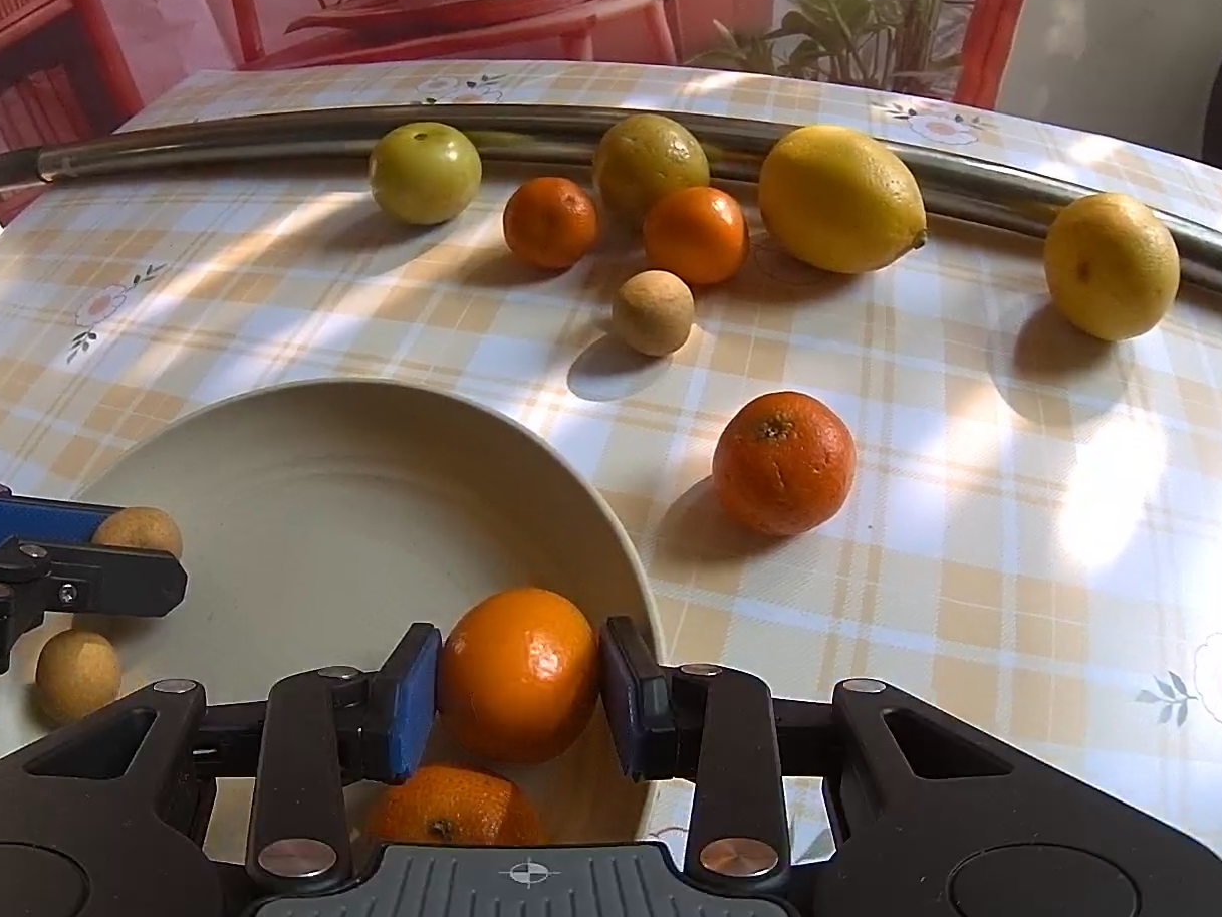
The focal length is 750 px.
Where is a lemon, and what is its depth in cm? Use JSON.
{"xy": [839, 196], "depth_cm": 22.7}
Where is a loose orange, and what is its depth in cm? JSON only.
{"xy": [784, 463], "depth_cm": 17.9}
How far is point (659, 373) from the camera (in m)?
0.242
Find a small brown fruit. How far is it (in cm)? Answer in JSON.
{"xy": [142, 533], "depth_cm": 19.3}
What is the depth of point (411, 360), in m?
0.264
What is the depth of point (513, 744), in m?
0.126
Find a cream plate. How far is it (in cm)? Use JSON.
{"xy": [312, 463], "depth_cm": 22.6}
